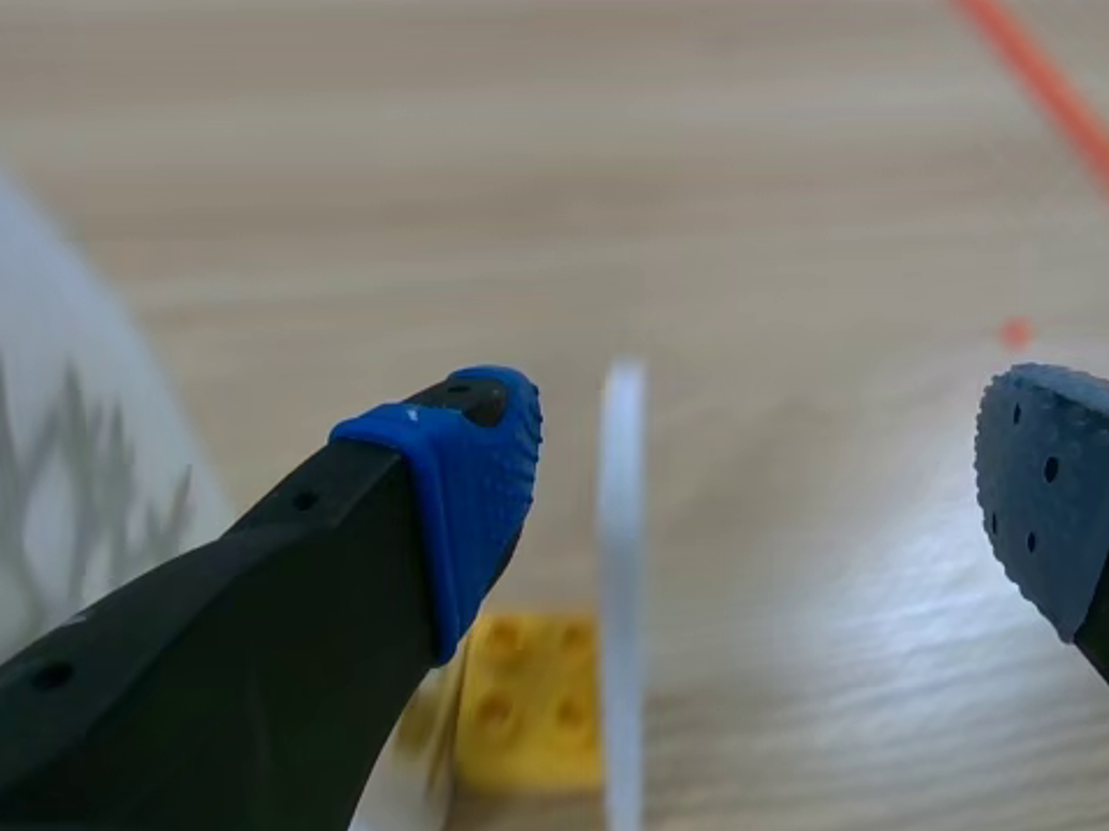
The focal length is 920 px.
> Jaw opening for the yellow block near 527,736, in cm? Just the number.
2.8
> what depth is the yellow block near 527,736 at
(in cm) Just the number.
18.4
